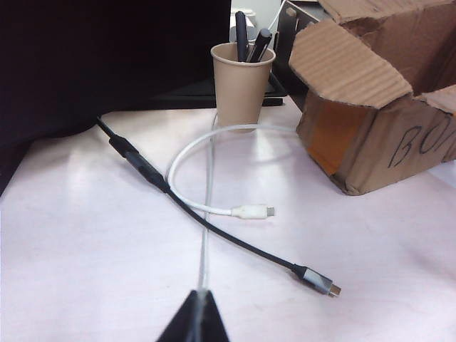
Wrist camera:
gripper nearer the beige paper cup vs the paper box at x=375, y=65 = the paper box
